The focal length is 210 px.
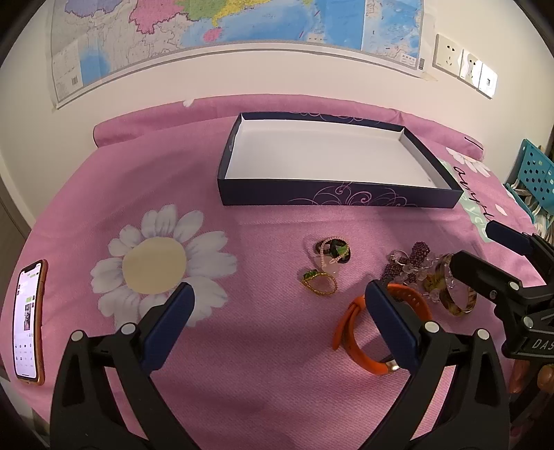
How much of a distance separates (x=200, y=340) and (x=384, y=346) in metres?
0.125

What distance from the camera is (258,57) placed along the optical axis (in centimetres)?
30.1

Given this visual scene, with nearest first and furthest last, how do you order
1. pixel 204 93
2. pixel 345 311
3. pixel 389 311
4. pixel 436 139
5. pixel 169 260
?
pixel 389 311, pixel 345 311, pixel 169 260, pixel 204 93, pixel 436 139

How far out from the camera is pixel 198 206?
0.661 ft

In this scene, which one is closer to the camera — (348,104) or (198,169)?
(198,169)

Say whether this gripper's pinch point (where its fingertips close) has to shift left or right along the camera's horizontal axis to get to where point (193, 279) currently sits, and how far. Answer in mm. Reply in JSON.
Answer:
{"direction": "left", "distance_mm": 65}

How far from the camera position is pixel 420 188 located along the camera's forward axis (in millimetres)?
191

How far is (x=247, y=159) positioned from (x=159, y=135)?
19.7 centimetres

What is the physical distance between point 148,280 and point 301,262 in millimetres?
125

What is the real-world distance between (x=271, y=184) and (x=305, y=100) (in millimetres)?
263

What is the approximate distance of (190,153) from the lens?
26.5 cm

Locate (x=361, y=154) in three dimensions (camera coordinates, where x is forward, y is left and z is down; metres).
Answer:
(0.281, -0.118, -0.100)

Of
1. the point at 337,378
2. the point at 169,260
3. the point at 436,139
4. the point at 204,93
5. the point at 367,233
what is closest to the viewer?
the point at 337,378

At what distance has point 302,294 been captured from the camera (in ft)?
0.480

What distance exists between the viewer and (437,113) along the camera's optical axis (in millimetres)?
356

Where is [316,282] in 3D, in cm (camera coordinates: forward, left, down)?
(15.1, -2.8, 4.4)

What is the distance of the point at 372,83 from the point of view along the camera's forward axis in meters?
0.332

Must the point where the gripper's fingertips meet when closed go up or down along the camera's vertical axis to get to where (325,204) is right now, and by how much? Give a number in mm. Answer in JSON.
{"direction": "up", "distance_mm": 53}

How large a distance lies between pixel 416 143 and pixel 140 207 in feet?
1.359

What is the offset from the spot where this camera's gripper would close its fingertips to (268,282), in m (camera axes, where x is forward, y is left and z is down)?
(0.021, 0.008, 0.009)

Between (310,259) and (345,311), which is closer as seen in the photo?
(345,311)

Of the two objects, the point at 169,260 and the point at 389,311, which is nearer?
the point at 389,311

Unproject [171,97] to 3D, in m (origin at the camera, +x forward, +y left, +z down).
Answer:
(0.340, 0.222, -0.259)

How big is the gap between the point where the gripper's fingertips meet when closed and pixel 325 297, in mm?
41

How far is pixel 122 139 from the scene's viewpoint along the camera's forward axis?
0.351 meters

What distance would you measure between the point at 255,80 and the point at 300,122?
134 mm

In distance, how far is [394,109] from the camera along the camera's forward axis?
359 millimetres
